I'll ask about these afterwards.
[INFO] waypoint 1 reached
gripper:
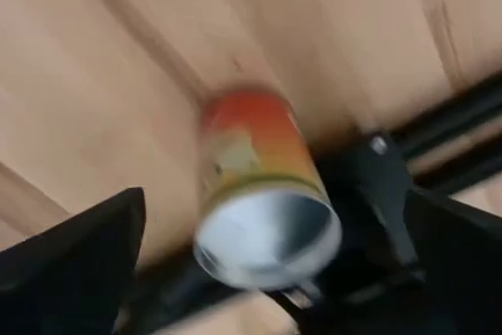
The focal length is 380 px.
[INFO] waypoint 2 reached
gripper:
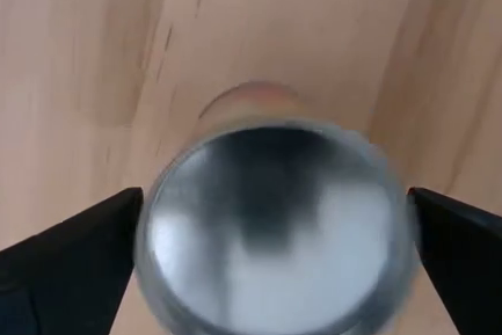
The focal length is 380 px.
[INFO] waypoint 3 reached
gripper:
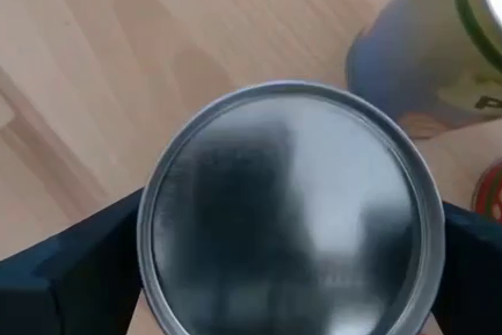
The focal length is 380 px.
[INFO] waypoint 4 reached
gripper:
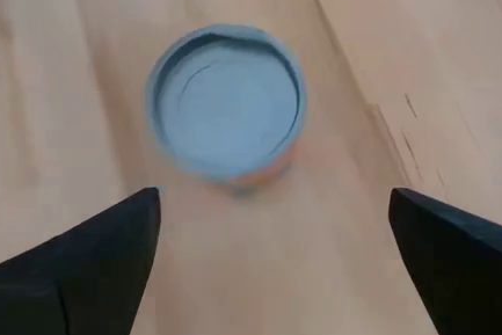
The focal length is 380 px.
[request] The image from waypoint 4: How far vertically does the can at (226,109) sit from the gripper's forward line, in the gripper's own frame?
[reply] Target offset 0.014 m up.
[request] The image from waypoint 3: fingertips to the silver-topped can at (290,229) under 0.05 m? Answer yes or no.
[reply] yes
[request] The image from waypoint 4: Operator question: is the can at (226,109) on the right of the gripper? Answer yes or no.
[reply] no
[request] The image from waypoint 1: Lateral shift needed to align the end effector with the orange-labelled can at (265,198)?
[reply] Around 0.003 m to the left.
